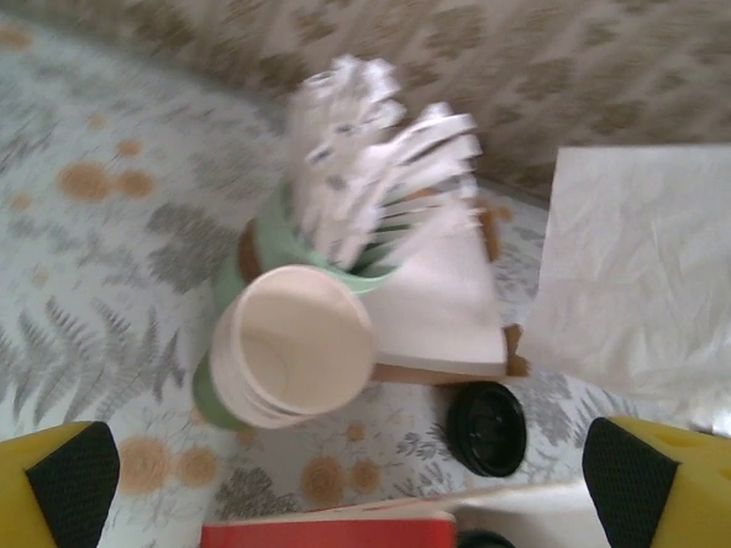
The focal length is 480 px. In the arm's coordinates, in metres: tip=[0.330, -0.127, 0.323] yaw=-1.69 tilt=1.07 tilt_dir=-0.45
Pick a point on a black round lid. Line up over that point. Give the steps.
Black round lid: pixel (485, 425)
Spot straight below the gripper: (123, 517)
Offset right in the image ≈ 0.326 m
Offset up in the image ≈ 0.087 m
Image right, in the arm's axes = (cos(yaw), sin(yaw)) = (cos(-1.69), sin(-1.69)) = (-0.119, -0.993)
Image up, in the arm's axes = (-sin(yaw), cos(yaw)) = (0.993, -0.119)
Move = offset right * image right + offset up * image up = 0.326 * (-0.119, -0.993) + 0.087 * (0.993, -0.119) = (0.048, -0.334) m
Goal = tip + move = (0.330, -0.127) + (0.048, -0.334) = (0.378, -0.461) m
Length of the move = sqrt(0.048^2 + (-0.334)^2) = 0.337 m
Lined up to begin with (within 0.02 m)? 0.337 >= 0.02, so no
